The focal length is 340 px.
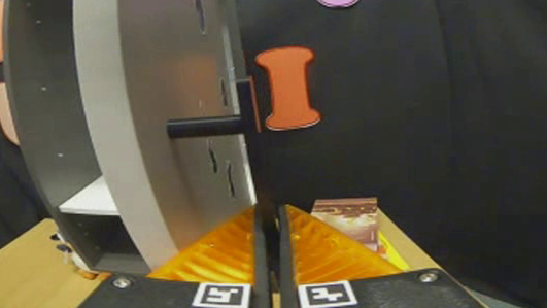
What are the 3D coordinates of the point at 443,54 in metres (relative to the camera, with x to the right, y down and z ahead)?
(0.686, -0.416, 1.130)

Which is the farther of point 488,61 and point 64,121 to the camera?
point 488,61

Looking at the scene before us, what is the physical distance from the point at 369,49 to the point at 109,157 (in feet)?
3.735

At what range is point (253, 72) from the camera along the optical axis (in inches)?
40.59

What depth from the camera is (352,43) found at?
1065 millimetres

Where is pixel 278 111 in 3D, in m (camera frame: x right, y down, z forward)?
(0.017, -0.157, 1.074)

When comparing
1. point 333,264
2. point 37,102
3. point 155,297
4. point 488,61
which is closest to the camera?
point 155,297

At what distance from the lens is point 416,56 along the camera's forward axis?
3.651 ft

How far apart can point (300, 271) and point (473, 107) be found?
49.54 inches

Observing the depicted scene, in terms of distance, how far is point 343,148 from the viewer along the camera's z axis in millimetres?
1139

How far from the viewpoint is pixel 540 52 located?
76.3cm

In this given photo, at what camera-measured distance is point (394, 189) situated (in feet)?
3.953

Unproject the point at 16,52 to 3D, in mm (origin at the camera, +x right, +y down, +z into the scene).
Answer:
(-458, -173, 427)

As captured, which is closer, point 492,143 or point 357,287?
point 357,287

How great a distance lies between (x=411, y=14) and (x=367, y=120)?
0.503 m

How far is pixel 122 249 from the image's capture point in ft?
2.504

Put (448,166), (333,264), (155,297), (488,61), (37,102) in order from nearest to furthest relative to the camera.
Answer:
(155,297) → (333,264) → (37,102) → (488,61) → (448,166)

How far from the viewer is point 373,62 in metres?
1.090

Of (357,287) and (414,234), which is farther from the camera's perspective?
(414,234)

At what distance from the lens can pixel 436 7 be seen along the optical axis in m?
1.098

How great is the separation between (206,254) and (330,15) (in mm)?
1113

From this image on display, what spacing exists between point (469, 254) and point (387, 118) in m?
0.796

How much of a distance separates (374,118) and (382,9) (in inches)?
18.30
